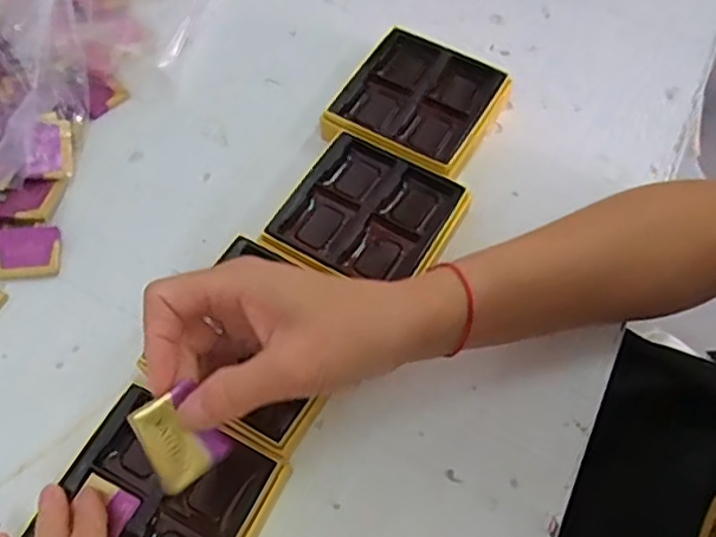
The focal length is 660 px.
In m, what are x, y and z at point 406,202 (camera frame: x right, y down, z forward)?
(0.031, -0.042, 0.421)

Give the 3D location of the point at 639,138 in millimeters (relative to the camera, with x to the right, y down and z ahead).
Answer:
(199, -91, 467)

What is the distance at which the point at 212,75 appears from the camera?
499 mm

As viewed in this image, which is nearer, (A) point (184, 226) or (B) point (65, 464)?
(B) point (65, 464)

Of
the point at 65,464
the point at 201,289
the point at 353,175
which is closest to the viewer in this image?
the point at 201,289

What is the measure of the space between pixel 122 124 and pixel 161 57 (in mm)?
65

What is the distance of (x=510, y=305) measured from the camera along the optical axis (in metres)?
0.34

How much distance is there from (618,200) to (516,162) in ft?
0.32

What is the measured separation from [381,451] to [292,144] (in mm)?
222

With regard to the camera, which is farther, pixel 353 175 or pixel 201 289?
pixel 353 175

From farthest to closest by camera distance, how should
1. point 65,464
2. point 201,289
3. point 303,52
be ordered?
point 303,52
point 65,464
point 201,289

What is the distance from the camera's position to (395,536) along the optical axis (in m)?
0.34

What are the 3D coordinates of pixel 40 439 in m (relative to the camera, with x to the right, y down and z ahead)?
(-0.178, 0.096, 0.372)

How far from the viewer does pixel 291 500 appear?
35.1 centimetres

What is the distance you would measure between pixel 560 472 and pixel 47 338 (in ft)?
1.00

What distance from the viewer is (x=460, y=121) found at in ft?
1.46

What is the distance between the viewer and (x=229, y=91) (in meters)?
0.49

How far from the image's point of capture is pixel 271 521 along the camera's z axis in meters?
0.35

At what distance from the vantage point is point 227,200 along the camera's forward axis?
0.45 metres

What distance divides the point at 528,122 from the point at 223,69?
231 millimetres

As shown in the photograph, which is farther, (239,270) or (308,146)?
(308,146)

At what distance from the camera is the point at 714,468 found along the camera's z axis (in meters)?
0.47

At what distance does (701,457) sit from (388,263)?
279mm
